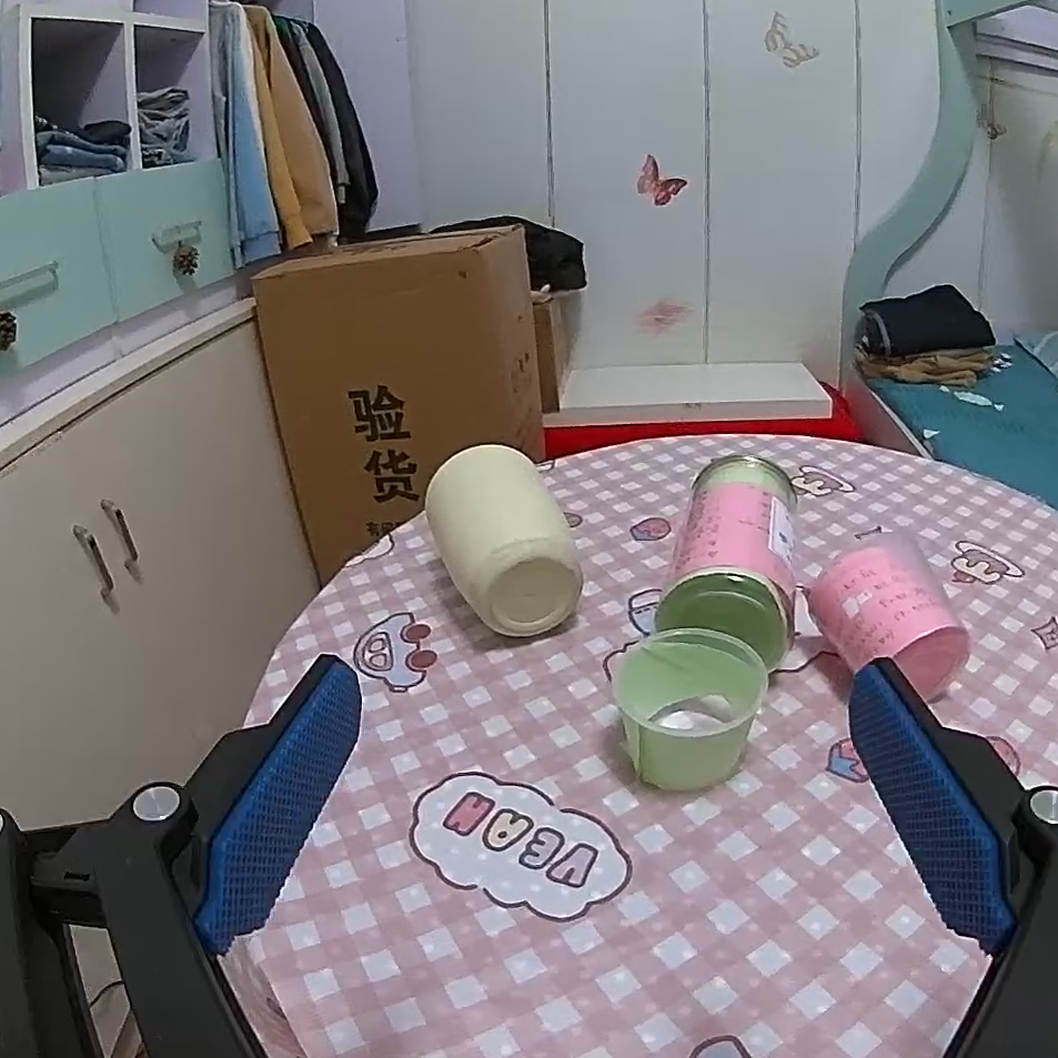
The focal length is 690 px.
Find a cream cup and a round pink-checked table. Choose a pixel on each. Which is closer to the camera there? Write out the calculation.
Cream cup: pixel (505, 553), depth ≈ 34.4 cm
Round pink-checked table: pixel (605, 930), depth ≈ 21.3 cm
Compare the depths: 21.3 < 34.4
Closer to the camera: round pink-checked table
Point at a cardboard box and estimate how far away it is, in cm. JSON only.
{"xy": [405, 386], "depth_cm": 111.3}
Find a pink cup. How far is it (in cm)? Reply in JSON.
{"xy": [890, 614], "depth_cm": 29.0}
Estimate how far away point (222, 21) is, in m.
0.959
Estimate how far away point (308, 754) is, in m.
0.089
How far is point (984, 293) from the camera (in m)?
1.663
